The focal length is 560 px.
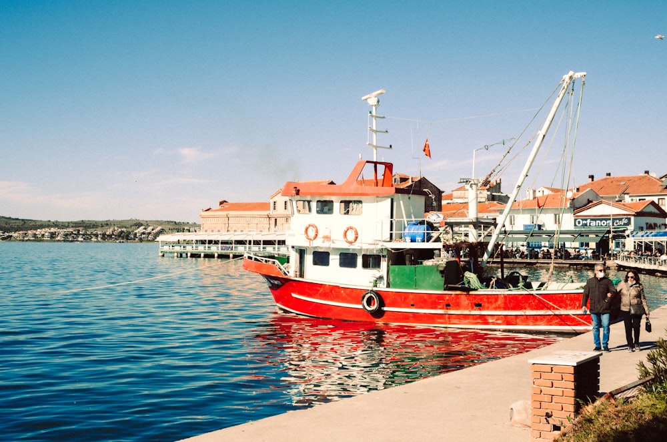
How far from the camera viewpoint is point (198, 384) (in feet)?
46.2

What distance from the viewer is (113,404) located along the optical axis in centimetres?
1249

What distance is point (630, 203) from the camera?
246ft

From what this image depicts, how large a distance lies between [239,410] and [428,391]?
171 inches

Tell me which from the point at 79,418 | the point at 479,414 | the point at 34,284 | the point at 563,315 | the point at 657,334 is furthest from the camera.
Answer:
the point at 34,284

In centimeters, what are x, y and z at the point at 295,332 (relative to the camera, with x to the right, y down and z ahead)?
(-148, 439, 2181)

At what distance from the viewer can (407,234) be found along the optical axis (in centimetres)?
2233

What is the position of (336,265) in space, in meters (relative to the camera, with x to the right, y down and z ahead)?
(0.13, 1.92, 24.08)

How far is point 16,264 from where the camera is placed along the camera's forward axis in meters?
73.8

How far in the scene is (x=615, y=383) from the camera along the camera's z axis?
386 inches

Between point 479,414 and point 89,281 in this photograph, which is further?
point 89,281

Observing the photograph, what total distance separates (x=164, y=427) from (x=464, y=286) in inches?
521

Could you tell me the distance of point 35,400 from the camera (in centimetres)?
1273

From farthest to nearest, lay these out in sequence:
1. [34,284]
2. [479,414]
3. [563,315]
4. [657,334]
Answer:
[34,284] > [563,315] > [657,334] > [479,414]

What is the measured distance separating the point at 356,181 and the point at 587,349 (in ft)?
40.6

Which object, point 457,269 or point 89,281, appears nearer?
point 457,269

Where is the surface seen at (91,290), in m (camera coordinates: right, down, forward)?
(-17.04, 4.91, 39.16)

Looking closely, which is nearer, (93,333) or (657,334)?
(657,334)

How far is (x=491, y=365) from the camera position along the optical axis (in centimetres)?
1214

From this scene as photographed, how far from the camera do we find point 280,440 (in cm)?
739

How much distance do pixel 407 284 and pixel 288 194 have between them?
6831mm

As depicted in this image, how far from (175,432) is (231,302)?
22248 mm

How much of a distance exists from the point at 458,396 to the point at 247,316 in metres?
18.5
